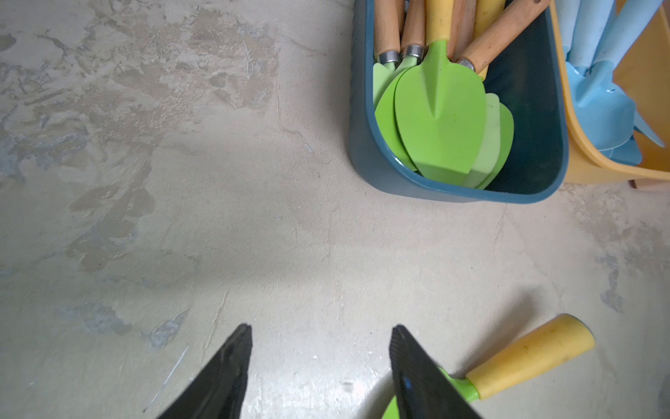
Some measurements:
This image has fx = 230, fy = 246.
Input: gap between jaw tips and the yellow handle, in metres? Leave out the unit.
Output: 0.193
